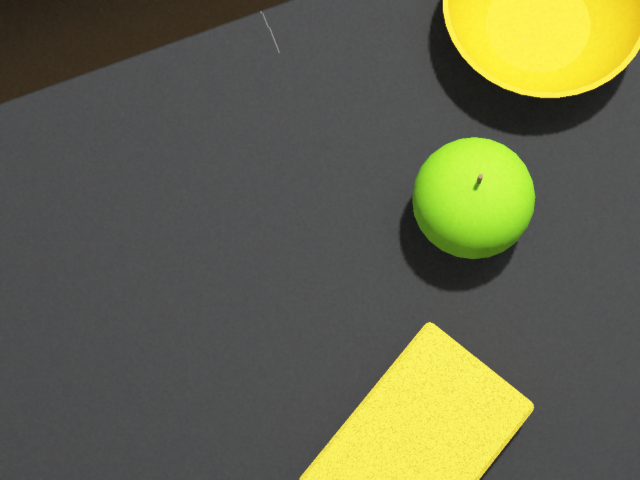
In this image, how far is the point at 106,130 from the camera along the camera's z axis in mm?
611

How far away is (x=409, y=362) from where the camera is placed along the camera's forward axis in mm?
543

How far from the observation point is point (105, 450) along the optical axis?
0.565 m

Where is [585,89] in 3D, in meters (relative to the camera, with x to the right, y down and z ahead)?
(0.145, -0.082, 0.567)

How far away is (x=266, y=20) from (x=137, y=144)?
0.353 feet

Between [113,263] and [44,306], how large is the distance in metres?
0.045

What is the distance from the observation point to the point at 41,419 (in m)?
0.571

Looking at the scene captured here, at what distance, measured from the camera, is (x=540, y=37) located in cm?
60.7

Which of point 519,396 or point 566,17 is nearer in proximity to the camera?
point 519,396

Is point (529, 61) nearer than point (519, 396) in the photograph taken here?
No

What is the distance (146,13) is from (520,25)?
536 millimetres

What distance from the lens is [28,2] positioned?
3.130 ft

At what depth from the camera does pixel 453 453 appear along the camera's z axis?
20.89 inches

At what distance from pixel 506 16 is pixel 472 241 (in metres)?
0.156

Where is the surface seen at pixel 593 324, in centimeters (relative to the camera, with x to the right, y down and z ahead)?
(15.0, 4.6, 56.9)

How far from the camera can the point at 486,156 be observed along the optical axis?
0.536 meters

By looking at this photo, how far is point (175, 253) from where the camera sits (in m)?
0.590

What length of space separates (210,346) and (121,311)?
5.5cm

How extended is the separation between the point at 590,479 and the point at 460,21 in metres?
0.265

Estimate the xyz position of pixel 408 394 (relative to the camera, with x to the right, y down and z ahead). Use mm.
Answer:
(46, 80, 539)
